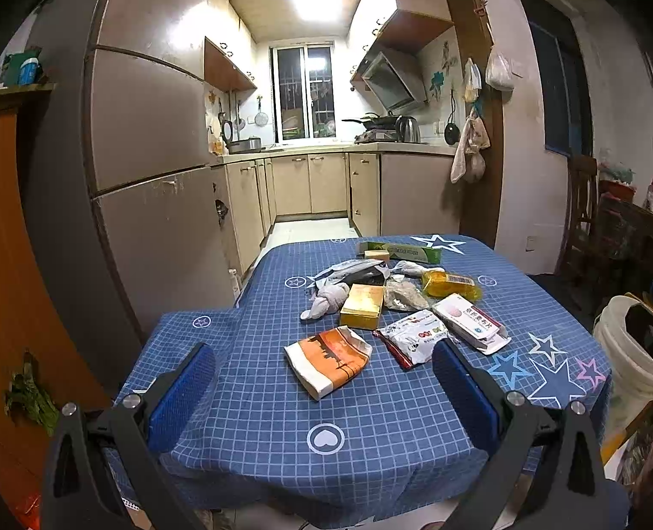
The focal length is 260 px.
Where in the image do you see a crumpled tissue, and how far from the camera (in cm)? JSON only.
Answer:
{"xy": [326, 302], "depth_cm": 37.6}

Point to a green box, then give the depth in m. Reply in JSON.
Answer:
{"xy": [401, 251], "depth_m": 0.548}

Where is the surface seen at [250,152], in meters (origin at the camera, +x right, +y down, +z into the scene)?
(-0.785, -1.186, 2.475)

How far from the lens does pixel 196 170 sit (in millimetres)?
770

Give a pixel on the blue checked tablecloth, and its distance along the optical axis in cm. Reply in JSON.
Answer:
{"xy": [279, 417], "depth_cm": 23.6}

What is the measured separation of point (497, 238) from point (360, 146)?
1.081 m

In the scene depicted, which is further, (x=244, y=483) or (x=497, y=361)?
(x=497, y=361)

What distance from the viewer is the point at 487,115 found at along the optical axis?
3.147 feet

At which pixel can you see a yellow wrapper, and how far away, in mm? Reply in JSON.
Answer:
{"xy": [450, 284], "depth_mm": 395}

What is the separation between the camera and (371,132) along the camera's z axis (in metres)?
1.739

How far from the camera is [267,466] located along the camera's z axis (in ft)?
0.599

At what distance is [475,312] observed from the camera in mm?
343

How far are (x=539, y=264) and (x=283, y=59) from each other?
3.546 meters

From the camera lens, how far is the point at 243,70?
1.959 metres

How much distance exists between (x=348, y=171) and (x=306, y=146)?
805 mm

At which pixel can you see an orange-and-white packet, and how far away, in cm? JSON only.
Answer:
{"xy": [327, 366], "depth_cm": 27.6}

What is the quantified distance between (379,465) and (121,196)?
0.646m

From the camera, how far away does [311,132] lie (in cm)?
309.9

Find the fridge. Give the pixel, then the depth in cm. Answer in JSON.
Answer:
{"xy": [151, 182], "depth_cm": 53.2}

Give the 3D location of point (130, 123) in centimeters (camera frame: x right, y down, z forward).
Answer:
(-44.8, -33.1, 40.7)

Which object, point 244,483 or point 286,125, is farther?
point 286,125

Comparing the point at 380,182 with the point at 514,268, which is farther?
the point at 380,182

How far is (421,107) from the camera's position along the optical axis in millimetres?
1741
